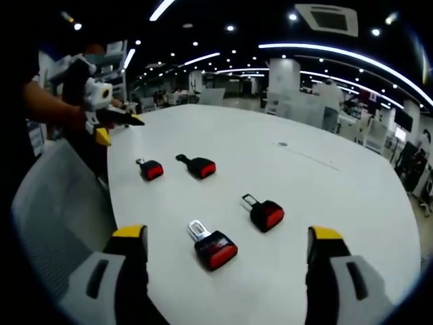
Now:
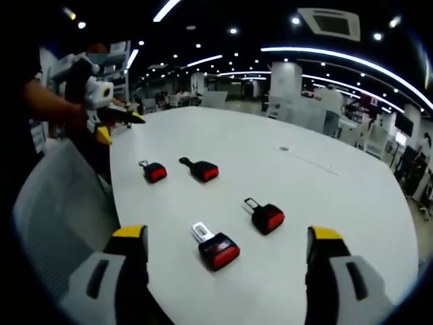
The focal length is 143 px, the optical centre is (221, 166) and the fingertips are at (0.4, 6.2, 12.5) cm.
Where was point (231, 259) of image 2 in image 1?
[229, 259]
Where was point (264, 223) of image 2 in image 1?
[263, 221]
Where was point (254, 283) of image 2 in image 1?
[252, 283]
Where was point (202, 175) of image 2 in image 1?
[199, 171]
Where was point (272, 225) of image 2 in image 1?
[272, 222]
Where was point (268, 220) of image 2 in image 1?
[267, 217]
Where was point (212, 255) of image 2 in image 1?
[209, 254]
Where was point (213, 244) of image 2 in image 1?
[209, 243]
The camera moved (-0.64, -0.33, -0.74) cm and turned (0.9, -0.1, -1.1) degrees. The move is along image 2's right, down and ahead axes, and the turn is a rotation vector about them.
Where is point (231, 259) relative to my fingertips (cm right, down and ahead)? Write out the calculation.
Same point in image 1: (229, 259)
Lens distortion: too large to triangulate
Estimated depth ~ 18.0 cm
Right of the camera ~ 1.6 cm
Down from the camera ~ 13.9 cm
Offset = (right, down, depth) - fingertips = (1.6, 13.9, 18.0) - (0.4, 6.2, 12.5) = (1.2, 7.7, 5.5) cm
Would closing now pinch that exact spot? no
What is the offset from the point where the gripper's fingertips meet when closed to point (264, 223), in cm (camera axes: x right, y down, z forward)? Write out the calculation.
Same point in image 1: (263, 221)
Lens distortion: small
Corrected for the turn = (263, 221) rotated by (-0.9, 0.1, 1.1) degrees = (262, 224)
Disparity in x = 262 - 264 = -2 px, too small to triangulate
Estimated depth ~ 22.7 cm
Right of the camera ~ 7.5 cm
Down from the camera ~ 10.0 cm
Offset = (right, down, depth) - fingertips = (7.5, 10.0, 22.7) - (0.4, 6.2, 12.5) = (7.1, 3.8, 10.2) cm
Would closing now pinch that exact spot? no
